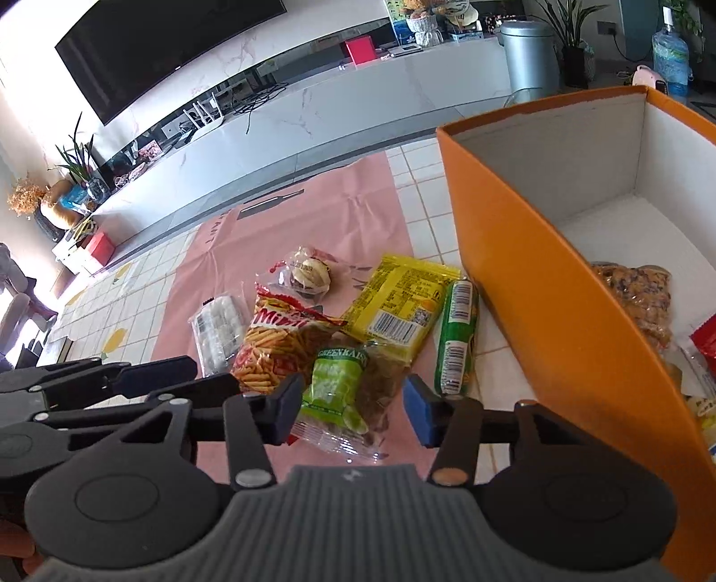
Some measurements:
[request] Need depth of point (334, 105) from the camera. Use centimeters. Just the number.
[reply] 133.8
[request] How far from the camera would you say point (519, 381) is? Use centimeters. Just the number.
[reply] 18.3
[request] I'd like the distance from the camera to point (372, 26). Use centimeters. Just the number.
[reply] 124.7
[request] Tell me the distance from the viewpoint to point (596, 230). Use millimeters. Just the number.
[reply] 220
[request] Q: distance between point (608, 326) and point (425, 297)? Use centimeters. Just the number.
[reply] 15.4
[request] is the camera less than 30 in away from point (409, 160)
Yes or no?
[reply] yes
